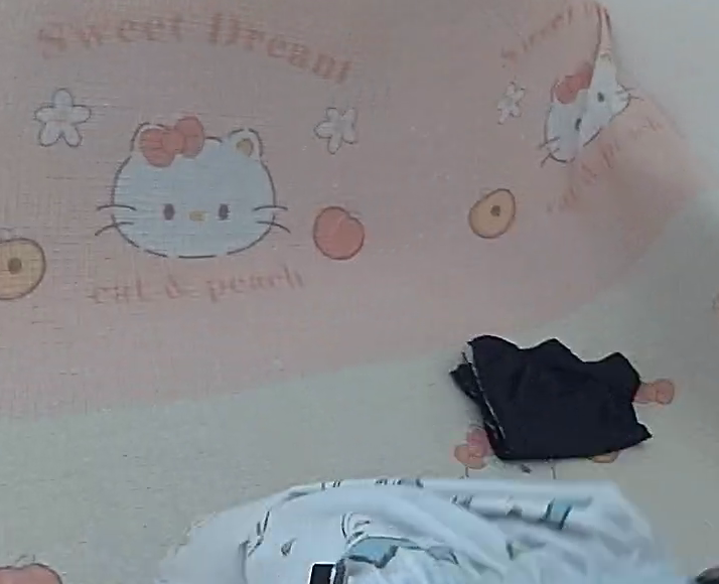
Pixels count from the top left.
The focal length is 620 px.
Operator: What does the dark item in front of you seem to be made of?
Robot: It seems to be made of soft fabric.
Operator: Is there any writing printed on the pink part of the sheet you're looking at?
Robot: Yes, there is.
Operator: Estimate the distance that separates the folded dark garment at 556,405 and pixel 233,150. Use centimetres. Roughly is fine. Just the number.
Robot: 41
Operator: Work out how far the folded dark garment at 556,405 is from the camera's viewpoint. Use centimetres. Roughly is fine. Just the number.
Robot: 55
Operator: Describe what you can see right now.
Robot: I see a folded black cloth item and a bunched-up white patterned fabric lying on a pink and cream sheet printed with cartoon cat faces, flowers and peaches.
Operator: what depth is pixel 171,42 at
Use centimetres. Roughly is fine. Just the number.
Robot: 56
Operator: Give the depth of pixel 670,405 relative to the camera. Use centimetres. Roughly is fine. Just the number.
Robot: 62
